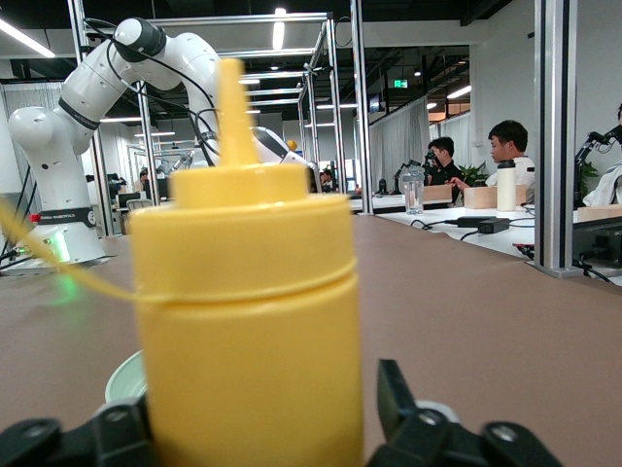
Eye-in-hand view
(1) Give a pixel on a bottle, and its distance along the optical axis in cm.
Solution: column 248, row 321, 7.9 cm
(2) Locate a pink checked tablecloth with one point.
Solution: Not in frame.
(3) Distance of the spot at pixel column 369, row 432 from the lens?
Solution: Roughly 25.1 cm.
